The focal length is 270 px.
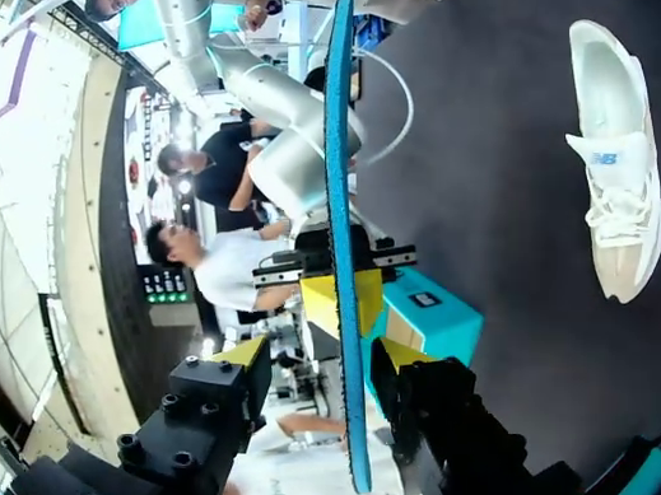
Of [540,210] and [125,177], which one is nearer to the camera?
[540,210]

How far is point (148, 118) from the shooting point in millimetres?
4678

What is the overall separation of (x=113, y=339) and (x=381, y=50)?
20.968 feet

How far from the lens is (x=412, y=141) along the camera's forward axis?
1.964 feet

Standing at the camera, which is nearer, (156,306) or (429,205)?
(429,205)

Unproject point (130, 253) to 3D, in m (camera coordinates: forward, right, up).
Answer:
(5.073, -4.682, -0.202)

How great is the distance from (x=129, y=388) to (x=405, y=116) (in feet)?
22.533

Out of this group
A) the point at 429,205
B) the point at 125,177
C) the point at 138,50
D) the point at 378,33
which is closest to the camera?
the point at 429,205

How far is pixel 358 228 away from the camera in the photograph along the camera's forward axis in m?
0.242

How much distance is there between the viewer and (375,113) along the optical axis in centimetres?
75.4

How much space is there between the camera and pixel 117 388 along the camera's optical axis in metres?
3.913

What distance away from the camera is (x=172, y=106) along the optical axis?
5045mm

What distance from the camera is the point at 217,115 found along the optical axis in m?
5.795

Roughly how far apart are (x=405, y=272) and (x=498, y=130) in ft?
1.269

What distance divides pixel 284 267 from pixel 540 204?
0.358 m

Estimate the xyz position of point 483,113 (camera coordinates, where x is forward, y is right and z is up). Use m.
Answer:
(0.370, 0.267, 0.227)

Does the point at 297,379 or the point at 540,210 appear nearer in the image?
the point at 540,210

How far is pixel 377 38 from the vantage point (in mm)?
1657

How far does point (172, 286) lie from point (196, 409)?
7.046 meters

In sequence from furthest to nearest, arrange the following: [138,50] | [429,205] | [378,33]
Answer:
[138,50] → [378,33] → [429,205]

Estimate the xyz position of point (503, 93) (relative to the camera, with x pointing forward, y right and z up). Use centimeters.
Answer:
(31.4, 28.1, 24.2)

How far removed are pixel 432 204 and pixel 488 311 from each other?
0.262m

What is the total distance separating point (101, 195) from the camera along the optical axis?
3987 millimetres
